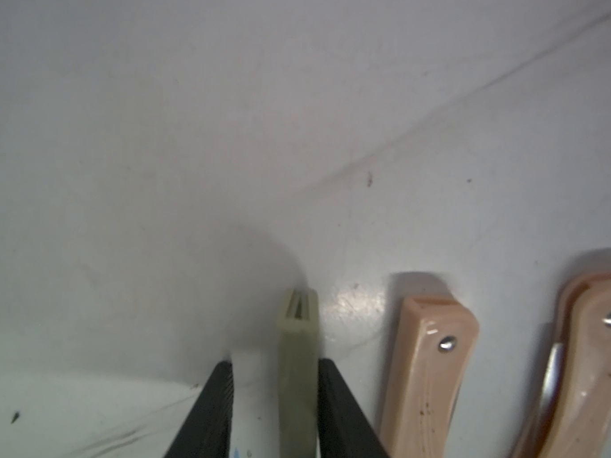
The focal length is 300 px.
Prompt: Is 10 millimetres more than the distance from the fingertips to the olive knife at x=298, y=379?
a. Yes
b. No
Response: b

